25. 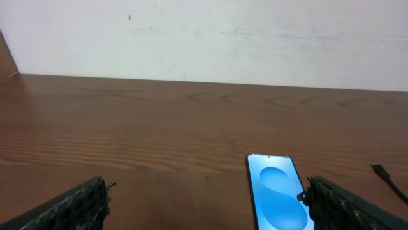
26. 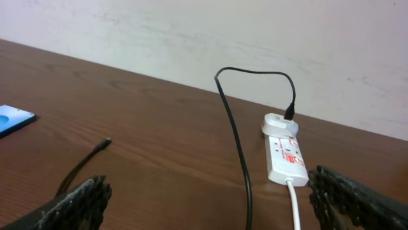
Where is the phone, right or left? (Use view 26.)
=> left
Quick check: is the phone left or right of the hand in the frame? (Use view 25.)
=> right
